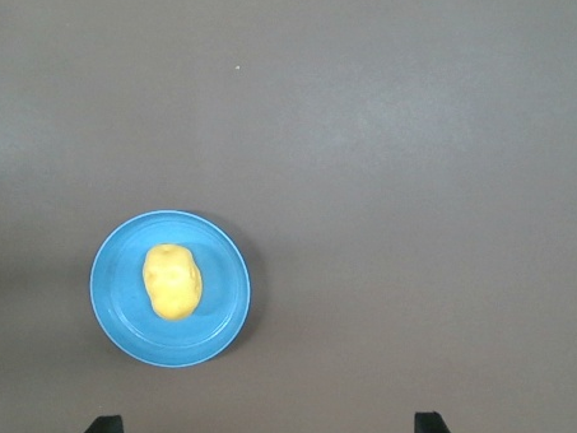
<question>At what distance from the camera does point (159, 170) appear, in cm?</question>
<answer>61.7 cm</answer>
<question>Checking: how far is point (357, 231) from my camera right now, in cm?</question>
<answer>61.4 cm</answer>
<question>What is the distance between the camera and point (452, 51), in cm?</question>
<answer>59.1 cm</answer>
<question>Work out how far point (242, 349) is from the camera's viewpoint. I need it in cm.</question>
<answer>63.3 cm</answer>
